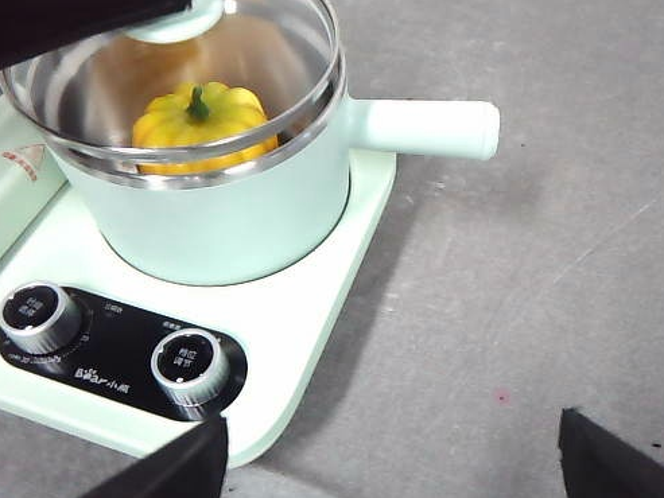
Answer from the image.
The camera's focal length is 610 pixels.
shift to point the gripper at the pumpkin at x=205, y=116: 10 centimeters to the left and 4 centimeters up
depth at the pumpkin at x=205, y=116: 34 centimeters
